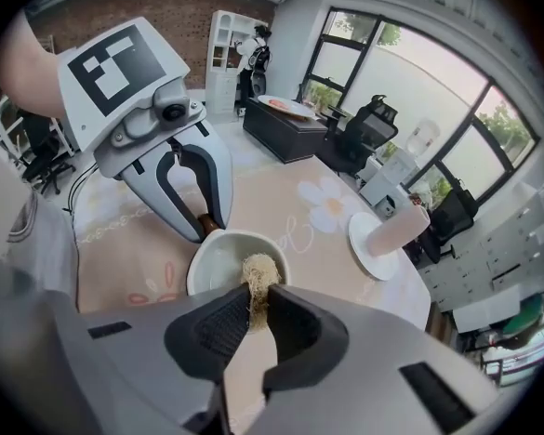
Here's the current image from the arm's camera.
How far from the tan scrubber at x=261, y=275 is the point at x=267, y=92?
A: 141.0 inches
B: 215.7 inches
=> A
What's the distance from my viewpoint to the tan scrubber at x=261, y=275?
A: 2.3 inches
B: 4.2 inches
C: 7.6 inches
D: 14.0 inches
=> B
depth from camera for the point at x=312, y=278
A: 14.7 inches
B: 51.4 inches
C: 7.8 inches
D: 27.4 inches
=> C
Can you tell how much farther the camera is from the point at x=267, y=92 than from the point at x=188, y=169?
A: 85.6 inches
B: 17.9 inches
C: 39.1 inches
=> A
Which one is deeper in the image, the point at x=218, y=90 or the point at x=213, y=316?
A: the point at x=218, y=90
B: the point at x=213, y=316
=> A
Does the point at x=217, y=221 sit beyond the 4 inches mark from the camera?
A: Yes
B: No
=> A
